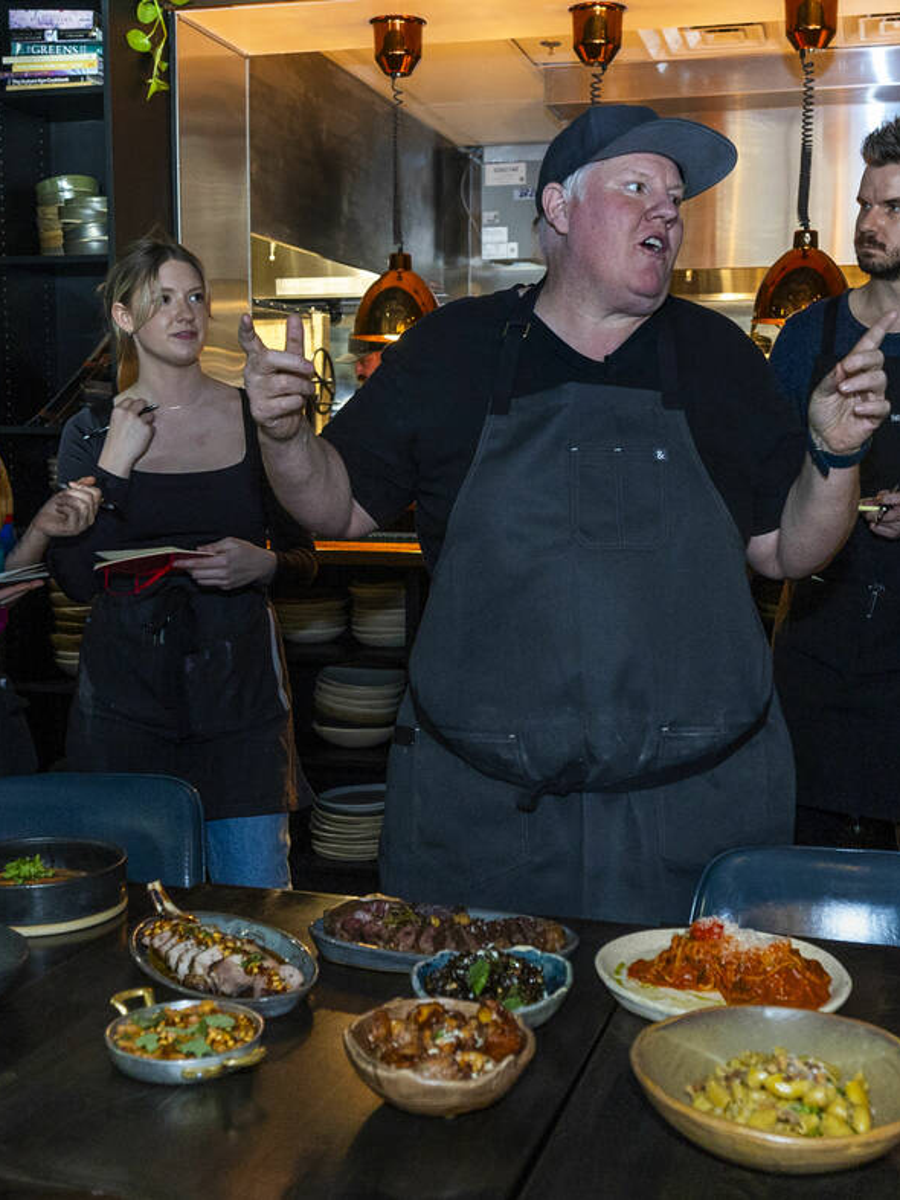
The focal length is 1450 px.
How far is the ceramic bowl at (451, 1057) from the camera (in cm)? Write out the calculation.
Opposite edges: (345, 1053), (535, 1053)
True size ≈ 17.4 cm
Size in the image = 535 - 345 = 190 px
Depth = focal length · true size / size in the image = 1450 · 17.4 / 190 = 132.8 cm
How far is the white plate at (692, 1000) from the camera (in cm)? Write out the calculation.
Opposite edges: (599, 980), (844, 967)
True size ≈ 27.2 cm
Size in the image = √((844 - 599)² + (980 - 967)²) = 245 px
Depth = focal length · true size / size in the image = 1450 · 27.2 / 245 = 161.0 cm
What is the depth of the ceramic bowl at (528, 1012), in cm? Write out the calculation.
Opposite edges: (419, 961), (564, 1001)
True size ≈ 16.9 cm
Size in the image = √((564 - 419)² + (1001 - 961)²) = 150 px
Depth = focal length · true size / size in the image = 1450 · 16.9 / 150 = 163.4 cm
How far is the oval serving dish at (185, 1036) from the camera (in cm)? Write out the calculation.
Opposite edges: (105, 1028), (266, 1052)
True size ≈ 15.9 cm
Size in the image = √((266 - 105)² + (1052 - 1028)²) = 163 px
Depth = focal length · true size / size in the image = 1450 · 15.9 / 163 = 141.4 cm
